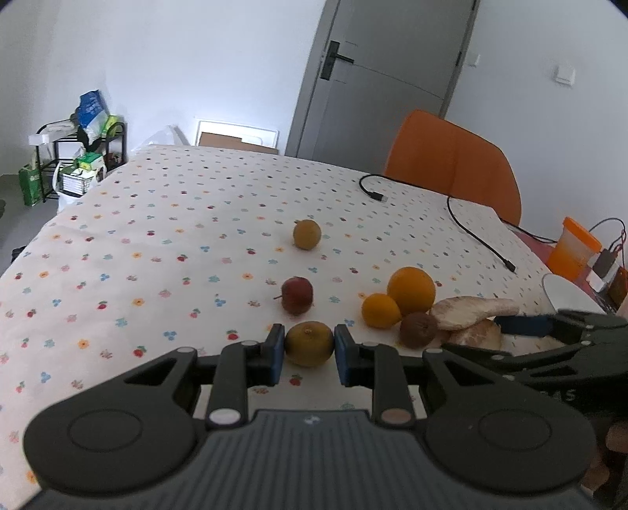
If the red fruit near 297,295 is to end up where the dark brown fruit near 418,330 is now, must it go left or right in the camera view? Right
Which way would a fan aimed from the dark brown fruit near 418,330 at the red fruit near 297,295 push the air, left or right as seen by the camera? Left
